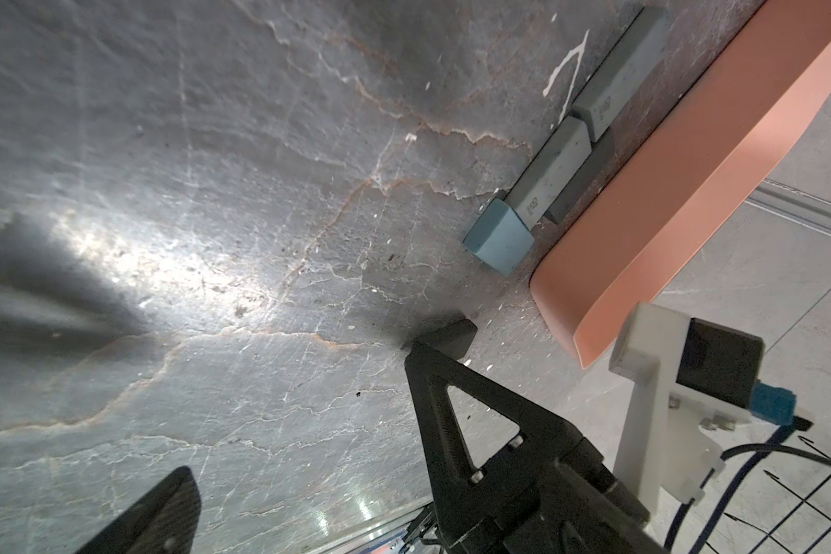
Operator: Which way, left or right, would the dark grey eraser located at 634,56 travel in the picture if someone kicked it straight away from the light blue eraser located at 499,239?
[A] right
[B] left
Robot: [A] right
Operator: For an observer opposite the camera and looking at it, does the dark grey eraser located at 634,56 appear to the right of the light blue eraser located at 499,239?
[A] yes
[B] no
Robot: [B] no
